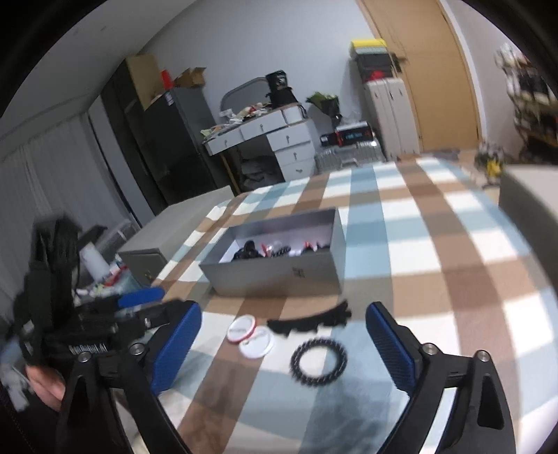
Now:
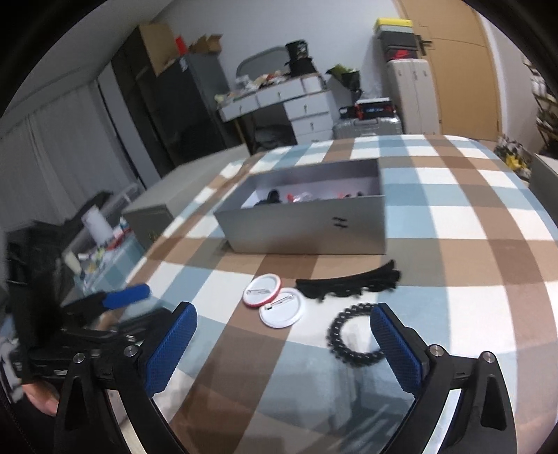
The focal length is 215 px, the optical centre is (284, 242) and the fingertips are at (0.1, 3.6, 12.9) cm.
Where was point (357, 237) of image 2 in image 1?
[317, 282]
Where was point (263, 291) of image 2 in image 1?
[241, 330]
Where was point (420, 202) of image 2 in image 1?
[381, 239]
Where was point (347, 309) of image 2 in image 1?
[305, 343]
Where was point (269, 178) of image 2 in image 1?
[246, 229]
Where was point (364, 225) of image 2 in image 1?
[320, 272]
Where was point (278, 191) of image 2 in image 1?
[253, 242]
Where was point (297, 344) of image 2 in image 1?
[267, 371]
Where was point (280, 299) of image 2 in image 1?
[255, 335]
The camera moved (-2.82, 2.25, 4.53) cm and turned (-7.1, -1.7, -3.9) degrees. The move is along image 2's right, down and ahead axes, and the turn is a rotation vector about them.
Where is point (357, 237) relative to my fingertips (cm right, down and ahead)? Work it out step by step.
Same point in image 1: (317, 282)
Lens distortion: too large to triangulate
Depth by eye: about 19.0 cm
Right of the camera: about 6.7 cm
Down from the camera: about -0.5 cm
From the fingertips = (right, down, depth) - fingertips = (6.7, -0.5, 19.0) - (0.1, 3.6, 12.9) = (6.6, -4.1, 6.1) cm
If I closed now, would that point be between the fingertips? no
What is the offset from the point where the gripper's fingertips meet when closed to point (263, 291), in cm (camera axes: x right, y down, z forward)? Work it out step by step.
Same point in image 1: (241, 330)
Lens distortion: too large to triangulate
Depth by eye: about 19.5 cm
Right of the camera = (x - centre x) * depth / focal length = (263 - 284) * 19.5 / 215 = -1.9 cm
Down from the camera = (y - centre y) * depth / focal length = (291 - 242) * 19.5 / 215 = 4.4 cm
From the fingertips = (right, down, depth) - fingertips = (-1.9, 4.4, 19.5) - (0.1, 3.6, 12.9) = (-2.0, 0.8, 6.6) cm
If I closed now, would that point be between the fingertips? no
